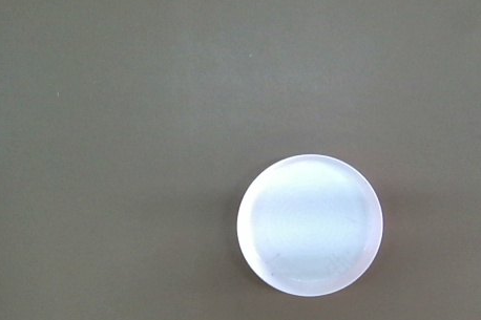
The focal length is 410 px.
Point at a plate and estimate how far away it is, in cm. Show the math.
Pixel: (311, 212)
Endpoints: (259, 275), (361, 174)
Size in the image = sqrt((361 - 259)^2 + (275 - 174)^2) = 144 px
Actual size ≈ 18.5 cm
Distance from the camera = focal length * actual size / size in the image = 410 * 18.5 / 144 = 52.7 cm
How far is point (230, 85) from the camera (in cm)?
49.5
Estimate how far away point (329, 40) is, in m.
0.487
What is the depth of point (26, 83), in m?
0.488
